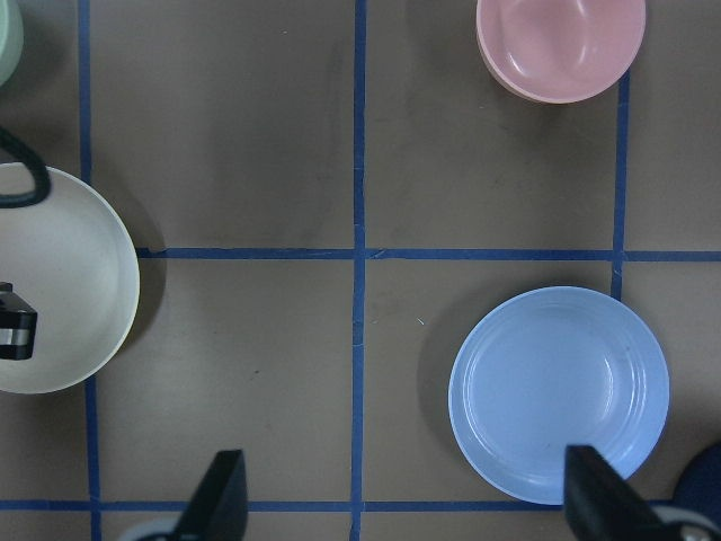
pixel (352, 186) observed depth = 47 cm
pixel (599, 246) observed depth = 48 cm
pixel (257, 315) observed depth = 48 cm
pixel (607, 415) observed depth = 49 cm
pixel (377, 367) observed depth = 49 cm
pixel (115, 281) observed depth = 47 cm
